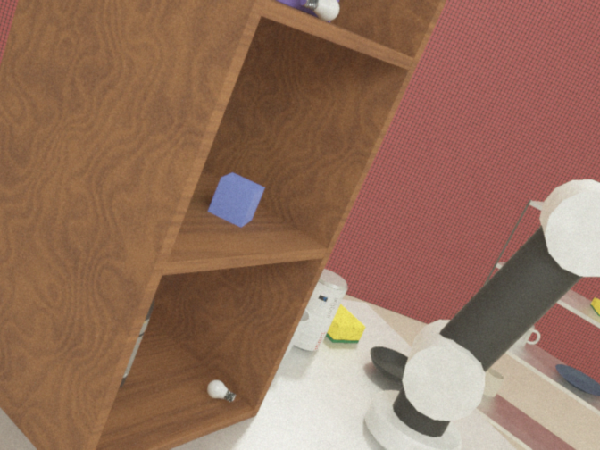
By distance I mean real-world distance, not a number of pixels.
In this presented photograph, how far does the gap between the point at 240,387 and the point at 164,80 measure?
1.507 feet

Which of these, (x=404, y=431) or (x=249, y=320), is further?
(x=404, y=431)

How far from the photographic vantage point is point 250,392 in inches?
35.48

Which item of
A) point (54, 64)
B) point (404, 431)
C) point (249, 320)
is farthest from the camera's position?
point (404, 431)

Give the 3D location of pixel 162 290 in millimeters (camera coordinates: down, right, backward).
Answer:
(91, -191, -983)

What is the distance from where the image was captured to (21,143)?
69.9 cm

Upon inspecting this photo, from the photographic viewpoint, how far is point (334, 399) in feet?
3.399

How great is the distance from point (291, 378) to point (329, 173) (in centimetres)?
35.5

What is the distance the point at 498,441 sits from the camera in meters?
1.128

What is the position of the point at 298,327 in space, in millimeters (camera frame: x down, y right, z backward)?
(148, -2, -1033)

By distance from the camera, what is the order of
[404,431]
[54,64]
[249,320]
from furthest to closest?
[404,431] > [249,320] > [54,64]

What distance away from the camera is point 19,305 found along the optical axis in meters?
0.707

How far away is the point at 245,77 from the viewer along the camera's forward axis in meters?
0.896

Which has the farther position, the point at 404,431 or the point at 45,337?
the point at 404,431

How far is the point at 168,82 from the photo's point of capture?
0.588 meters

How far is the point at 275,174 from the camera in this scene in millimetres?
874

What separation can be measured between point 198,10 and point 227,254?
0.765 feet

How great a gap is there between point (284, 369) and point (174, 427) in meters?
0.286

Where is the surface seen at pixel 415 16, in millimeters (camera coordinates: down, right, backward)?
(-222, 123, -770)

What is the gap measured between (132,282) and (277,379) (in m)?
0.455

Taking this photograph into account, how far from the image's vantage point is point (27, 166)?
2.281ft

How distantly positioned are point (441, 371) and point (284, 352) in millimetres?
210
